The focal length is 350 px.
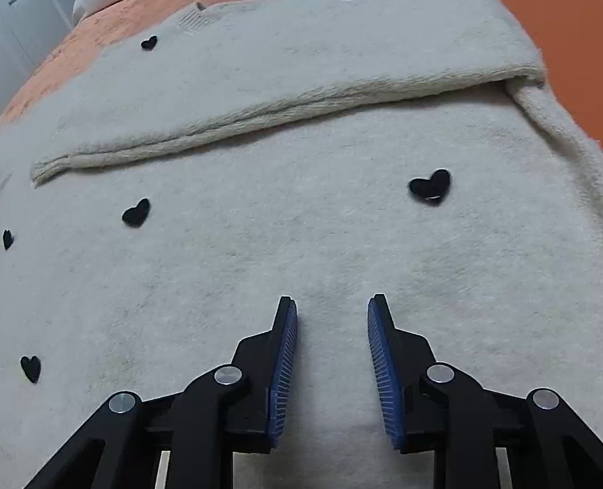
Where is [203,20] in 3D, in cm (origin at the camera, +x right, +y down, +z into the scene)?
(-11.4, -24.3, 32.0)

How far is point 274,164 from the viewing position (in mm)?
180

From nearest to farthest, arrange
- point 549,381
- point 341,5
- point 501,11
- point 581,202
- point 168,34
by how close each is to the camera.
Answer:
point 549,381, point 581,202, point 501,11, point 341,5, point 168,34

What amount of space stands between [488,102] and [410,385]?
15.9cm

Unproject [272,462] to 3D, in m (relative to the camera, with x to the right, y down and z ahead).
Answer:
(-0.012, 0.078, 0.108)

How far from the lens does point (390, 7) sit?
0.792 ft

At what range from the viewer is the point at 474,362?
107 millimetres

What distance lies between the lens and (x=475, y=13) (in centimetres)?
18.6

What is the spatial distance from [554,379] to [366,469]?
0.073m

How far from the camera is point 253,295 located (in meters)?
0.145

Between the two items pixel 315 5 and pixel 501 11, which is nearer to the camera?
pixel 501 11

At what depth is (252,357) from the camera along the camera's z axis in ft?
0.303

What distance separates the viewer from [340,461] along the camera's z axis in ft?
0.338

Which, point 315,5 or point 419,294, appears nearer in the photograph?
point 419,294

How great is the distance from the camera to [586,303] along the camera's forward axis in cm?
10.0

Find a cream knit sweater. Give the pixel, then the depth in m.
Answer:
[305, 202], 0.161 m

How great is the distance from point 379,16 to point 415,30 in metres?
0.046

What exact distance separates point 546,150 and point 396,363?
0.131m
